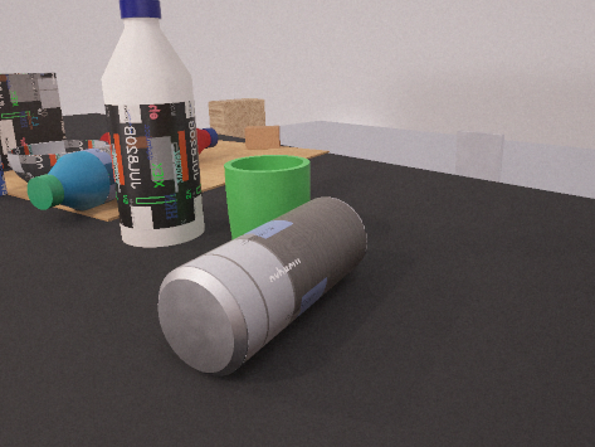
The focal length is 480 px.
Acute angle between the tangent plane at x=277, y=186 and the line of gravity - 1°
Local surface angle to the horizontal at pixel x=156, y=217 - 90°
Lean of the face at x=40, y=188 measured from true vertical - 1°
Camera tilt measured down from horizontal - 19°
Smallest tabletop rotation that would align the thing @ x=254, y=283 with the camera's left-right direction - 58°
